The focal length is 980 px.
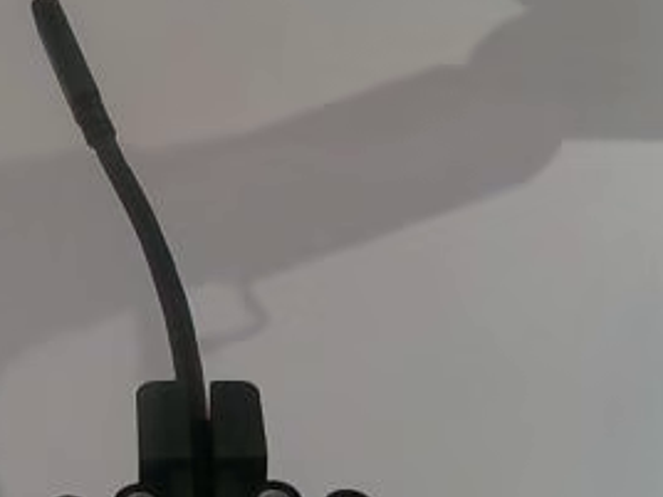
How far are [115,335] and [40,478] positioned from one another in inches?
2.12

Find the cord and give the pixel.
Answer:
(142, 216)

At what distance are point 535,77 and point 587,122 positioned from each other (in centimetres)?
3.0

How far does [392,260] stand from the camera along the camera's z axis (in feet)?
1.047

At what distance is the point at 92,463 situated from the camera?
0.277 metres

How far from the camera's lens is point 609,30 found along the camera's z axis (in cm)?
39.4

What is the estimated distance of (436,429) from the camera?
0.277 meters

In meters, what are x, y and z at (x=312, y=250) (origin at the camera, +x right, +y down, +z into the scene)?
(-0.007, 0.001, 0.325)

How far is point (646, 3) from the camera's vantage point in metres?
0.406

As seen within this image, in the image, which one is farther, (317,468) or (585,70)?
(585,70)

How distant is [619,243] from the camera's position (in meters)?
0.318

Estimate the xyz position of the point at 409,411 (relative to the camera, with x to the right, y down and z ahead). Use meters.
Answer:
(0.021, 0.047, 0.282)

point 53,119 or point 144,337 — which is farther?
point 53,119

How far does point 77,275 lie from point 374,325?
104 mm

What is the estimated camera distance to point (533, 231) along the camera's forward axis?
0.323 metres

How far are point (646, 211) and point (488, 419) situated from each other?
0.094m

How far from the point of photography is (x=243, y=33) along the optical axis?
41.8cm

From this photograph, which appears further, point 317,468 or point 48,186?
point 48,186
